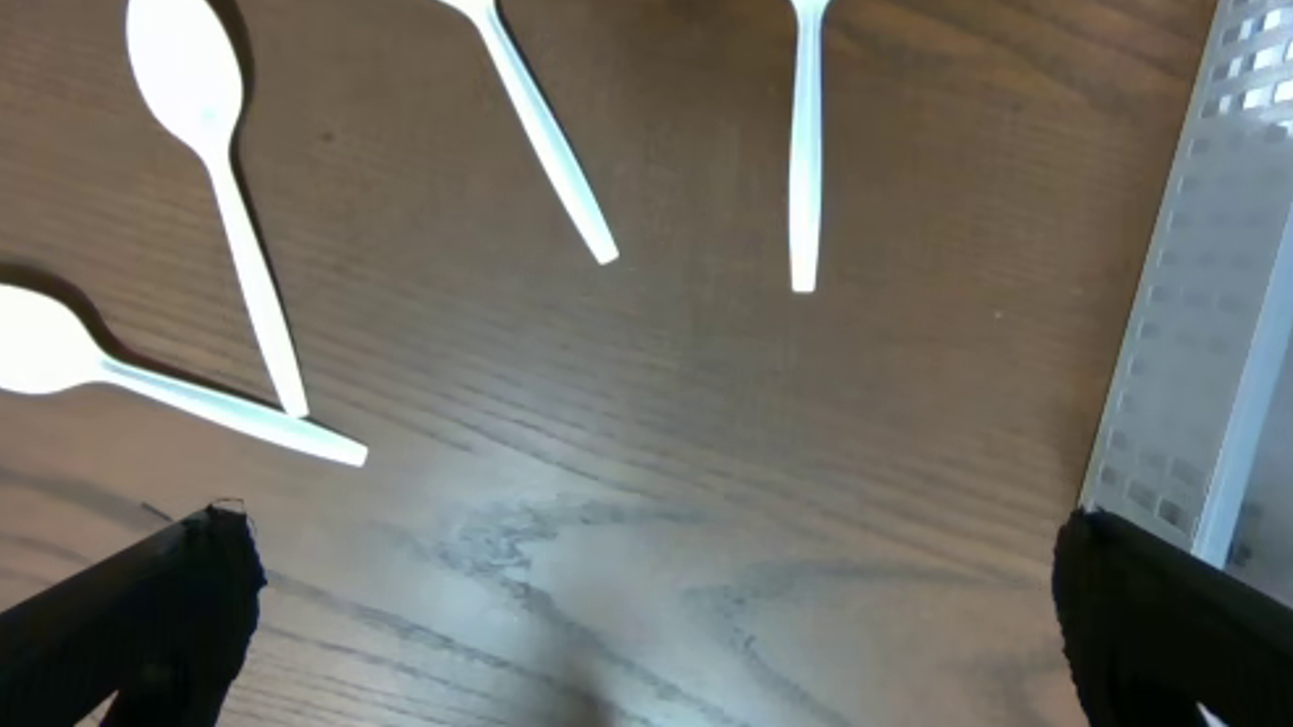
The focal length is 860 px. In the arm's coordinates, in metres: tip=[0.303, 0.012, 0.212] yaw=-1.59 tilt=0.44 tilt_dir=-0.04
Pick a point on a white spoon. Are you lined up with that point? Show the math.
White spoon: pixel (182, 56)
Going straight down, the gripper lands at: (638, 338)
Gap right in the picture ≈ -0.166 m
Gap up in the picture ≈ 0.102 m
Picture right, in the arm's axes = (cos(yaw), sin(yaw)) = (cos(-1.59), sin(-1.59)) = (-0.019, -1.000)
Picture up, in the arm's axes = (-sin(yaw), cos(yaw)) = (1.000, -0.019)
Move = gap right * picture right + gap up * picture up = -0.166 * (-0.019, -1.000) + 0.102 * (1.000, -0.019) = (0.105, 0.164) m
Target = tip + move = (0.303, 0.012) + (0.105, 0.164) = (0.408, 0.176) m
Distance to move = sqrt(0.105^2 + 0.164^2) = 0.195 m
Lined up (within 0.02 m)? 0.195 >= 0.02, so no
